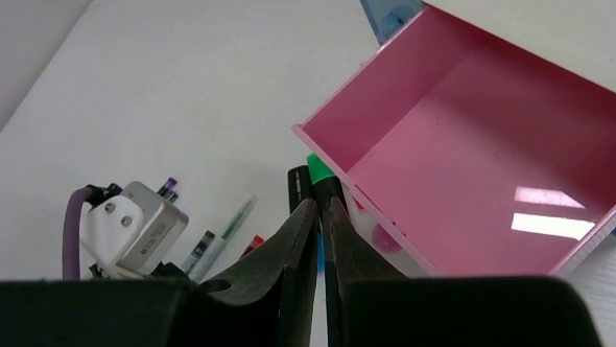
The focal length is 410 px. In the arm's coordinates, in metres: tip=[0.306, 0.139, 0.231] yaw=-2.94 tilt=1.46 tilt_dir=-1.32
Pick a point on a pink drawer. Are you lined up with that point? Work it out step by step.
Pink drawer: pixel (495, 161)
Where the gripper would land if lowered straight down: (430, 317)
Offset right in the picture ≈ 0.066 m
Offset up in the picture ≈ 0.070 m
Picture right, in the arm's axes = (cos(yaw), sin(yaw)) = (cos(-2.94), sin(-2.94)) = (-0.980, -0.200)
Picture up, in the arm's axes = (-sin(yaw), cos(yaw)) = (0.200, -0.980)
Move = offset right * picture right + offset up * picture up = 0.066 * (-0.980, -0.200) + 0.070 * (0.200, -0.980) = (-0.051, -0.082) m
New position = tip + move = (0.306, 0.139) + (-0.051, -0.082) = (0.255, 0.057) m
Distance to move = sqrt((-0.051)^2 + (-0.082)^2) = 0.097 m
Lined up (within 0.02 m)? 0.097 >= 0.02, so no
